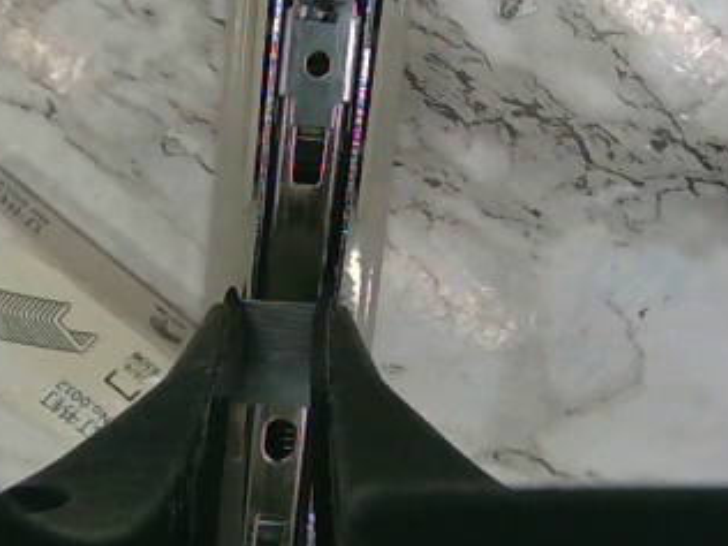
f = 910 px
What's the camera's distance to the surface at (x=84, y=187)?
Roughly 0.176 m.
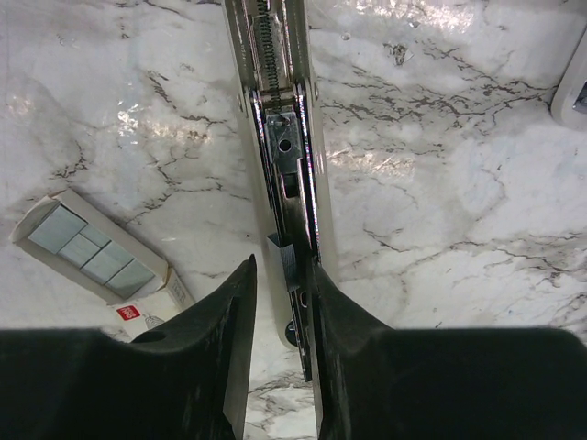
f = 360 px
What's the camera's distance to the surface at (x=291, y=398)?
Roughly 0.241 m.
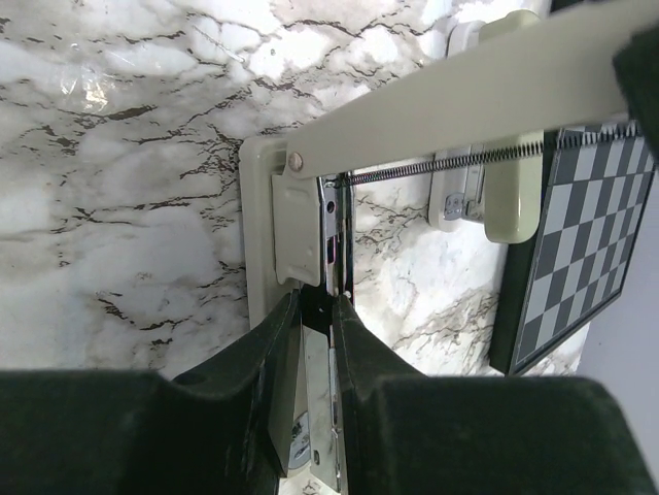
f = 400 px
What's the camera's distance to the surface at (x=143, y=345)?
Roughly 0.134 m.
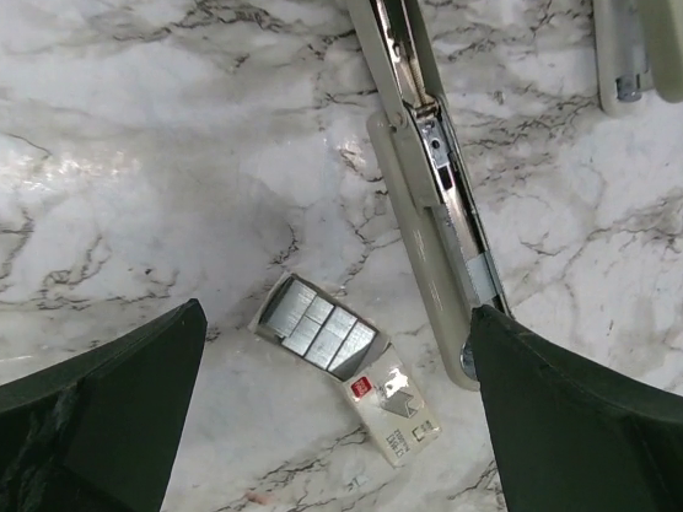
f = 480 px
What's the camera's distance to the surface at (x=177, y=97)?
Roughly 0.196 m.
